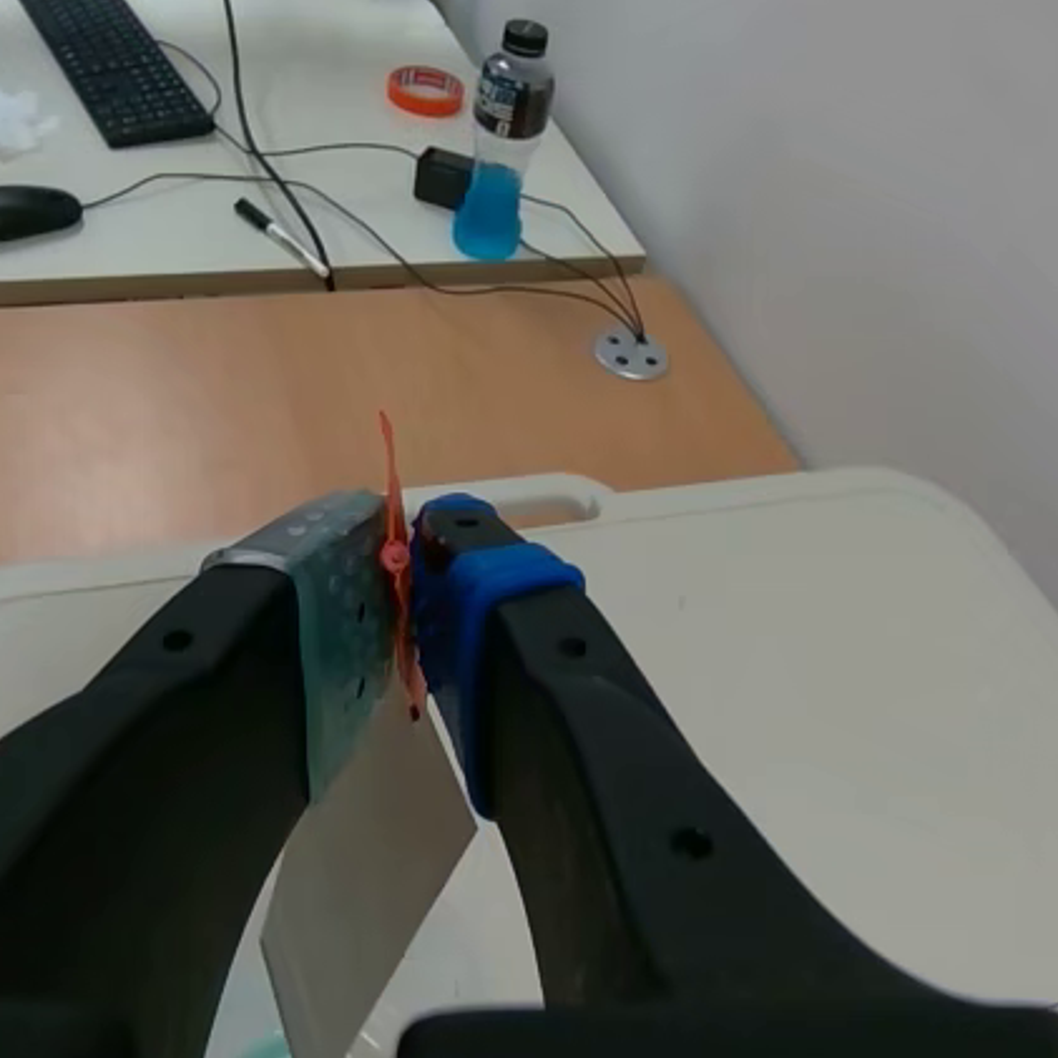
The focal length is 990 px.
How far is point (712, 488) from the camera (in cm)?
51.8
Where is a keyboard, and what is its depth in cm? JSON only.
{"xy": [124, 81], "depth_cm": 106.5}
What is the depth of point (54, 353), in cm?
80.9
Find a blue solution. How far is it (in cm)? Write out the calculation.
Position in the image: (488, 227)
Opposite edges: (487, 164), (487, 260)
Size in pixels = 260 - 164 = 96 px
Real size ≈ 9.2 cm
Depth = focal length × real size / size in pixels = 990 × 9.2 / 96 = 94.9 cm
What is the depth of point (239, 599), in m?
0.10
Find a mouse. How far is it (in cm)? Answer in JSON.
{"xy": [8, 212], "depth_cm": 87.0}
